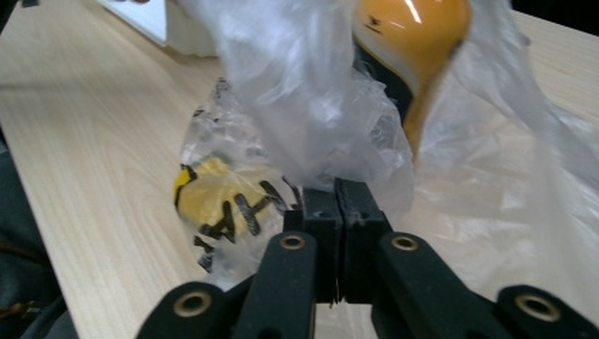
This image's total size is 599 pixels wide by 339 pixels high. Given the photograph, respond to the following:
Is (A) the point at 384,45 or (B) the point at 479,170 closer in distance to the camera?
(A) the point at 384,45

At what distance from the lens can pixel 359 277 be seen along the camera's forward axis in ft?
0.261

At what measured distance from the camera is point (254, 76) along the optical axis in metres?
0.100

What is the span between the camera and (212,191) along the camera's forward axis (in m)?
0.196

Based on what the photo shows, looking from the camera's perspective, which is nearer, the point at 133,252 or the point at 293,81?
the point at 293,81

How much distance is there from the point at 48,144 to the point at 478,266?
0.361 metres

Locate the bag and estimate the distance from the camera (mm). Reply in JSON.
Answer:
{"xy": [311, 106], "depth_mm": 95}

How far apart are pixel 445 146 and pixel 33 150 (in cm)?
35.8

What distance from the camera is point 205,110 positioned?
258 mm

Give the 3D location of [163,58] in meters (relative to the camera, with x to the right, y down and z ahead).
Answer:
(-0.163, -0.133, 0.366)

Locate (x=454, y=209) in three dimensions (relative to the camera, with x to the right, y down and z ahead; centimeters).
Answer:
(11.2, 2.9, 22.2)

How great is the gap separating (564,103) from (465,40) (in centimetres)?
23.3

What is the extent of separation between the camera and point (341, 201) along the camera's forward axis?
91 millimetres

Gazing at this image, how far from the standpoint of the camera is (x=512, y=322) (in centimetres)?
5.3

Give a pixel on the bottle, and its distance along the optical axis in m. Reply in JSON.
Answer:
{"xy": [416, 43], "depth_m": 0.140}

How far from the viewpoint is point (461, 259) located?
0.651ft

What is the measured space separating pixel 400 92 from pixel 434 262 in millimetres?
118

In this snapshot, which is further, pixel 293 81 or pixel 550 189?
pixel 550 189

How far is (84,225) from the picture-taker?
22.1 centimetres
